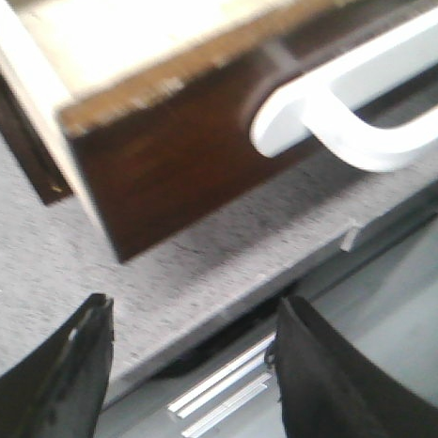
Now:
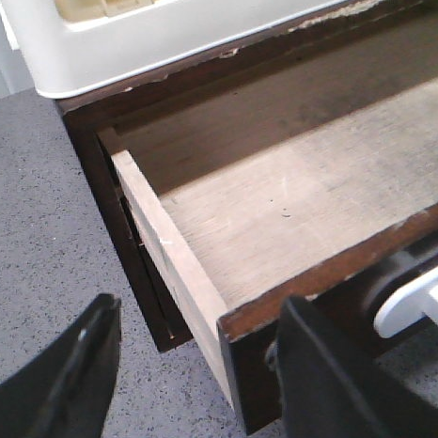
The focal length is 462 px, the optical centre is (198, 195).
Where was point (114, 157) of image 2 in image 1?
out of view
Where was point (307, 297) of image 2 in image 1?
[171, 87]
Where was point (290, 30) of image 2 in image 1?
out of view
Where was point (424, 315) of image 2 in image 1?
[310, 133]
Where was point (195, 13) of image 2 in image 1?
out of view
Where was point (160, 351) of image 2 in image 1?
[46, 204]
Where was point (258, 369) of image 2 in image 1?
[116, 181]
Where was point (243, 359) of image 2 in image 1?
[93, 165]
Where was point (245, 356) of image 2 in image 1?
[95, 161]
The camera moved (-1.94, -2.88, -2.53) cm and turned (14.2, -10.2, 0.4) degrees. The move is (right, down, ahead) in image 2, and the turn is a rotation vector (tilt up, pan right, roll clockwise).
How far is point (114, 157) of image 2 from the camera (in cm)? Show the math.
In image 1: out of view, so can't triangulate
Depth by eye: about 23.1 cm
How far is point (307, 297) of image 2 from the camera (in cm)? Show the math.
In image 1: (171, 87)
Lens distortion: small
With the camera's turn undone = (171, 87) rotated by (-14.2, 10.2, -0.4) degrees = (253, 203)
Parallax in y = 203 - 297 = -94 px
Pixels from centre = 203 - 195 = 8 px
Depth = (focal length * move down - pixels from centre * move ahead) / parallax = (462 * (-2.88) - 8 * (-2.53)) / (-94) = (-1330.56 - (-20.24)) / (-94) = -1310.32 / (-94) = 13.9 cm
